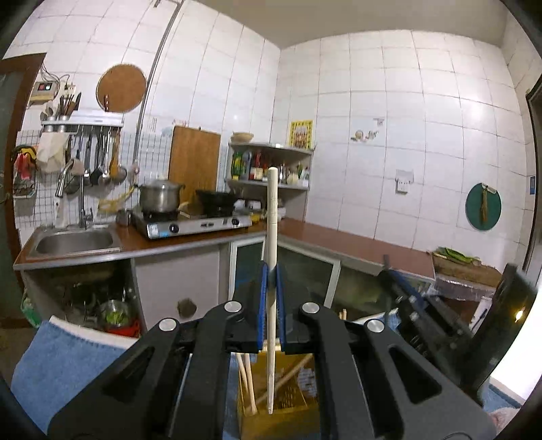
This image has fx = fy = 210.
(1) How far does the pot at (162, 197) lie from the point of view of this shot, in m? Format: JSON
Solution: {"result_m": 1.01}
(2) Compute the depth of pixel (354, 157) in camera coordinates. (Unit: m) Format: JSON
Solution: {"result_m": 1.56}
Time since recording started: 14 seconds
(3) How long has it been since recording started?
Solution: It has been 14 seconds since recording started.
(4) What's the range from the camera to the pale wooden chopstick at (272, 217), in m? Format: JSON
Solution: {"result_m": 0.12}
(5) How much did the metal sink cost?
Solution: Can't tell from the photo.
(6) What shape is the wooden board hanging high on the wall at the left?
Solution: Round.
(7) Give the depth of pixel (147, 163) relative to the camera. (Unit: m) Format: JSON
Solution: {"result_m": 1.22}
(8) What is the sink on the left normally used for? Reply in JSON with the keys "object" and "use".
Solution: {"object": "sink", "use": "washing dishes, food and hands"}
